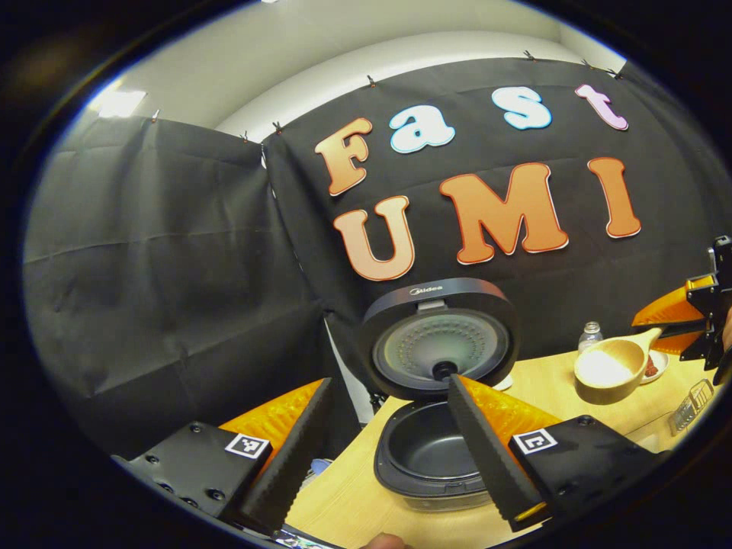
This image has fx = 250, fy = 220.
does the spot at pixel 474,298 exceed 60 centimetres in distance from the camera nope
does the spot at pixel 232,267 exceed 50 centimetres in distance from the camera yep
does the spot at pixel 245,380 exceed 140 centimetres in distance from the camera nope
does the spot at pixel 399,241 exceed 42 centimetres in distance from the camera yep
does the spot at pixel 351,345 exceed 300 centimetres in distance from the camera nope
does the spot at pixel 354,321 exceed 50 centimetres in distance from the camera yep
